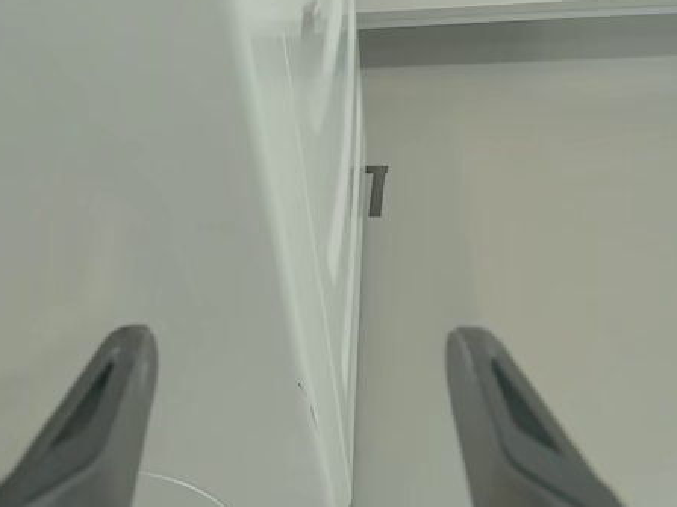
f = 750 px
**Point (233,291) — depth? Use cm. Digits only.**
27.3

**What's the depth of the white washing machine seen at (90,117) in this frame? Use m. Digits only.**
0.227

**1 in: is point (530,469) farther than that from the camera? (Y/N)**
Y

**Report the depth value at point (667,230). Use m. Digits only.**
0.664

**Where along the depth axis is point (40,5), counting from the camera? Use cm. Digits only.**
20.5

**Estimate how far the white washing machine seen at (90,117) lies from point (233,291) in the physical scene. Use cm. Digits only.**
8.1

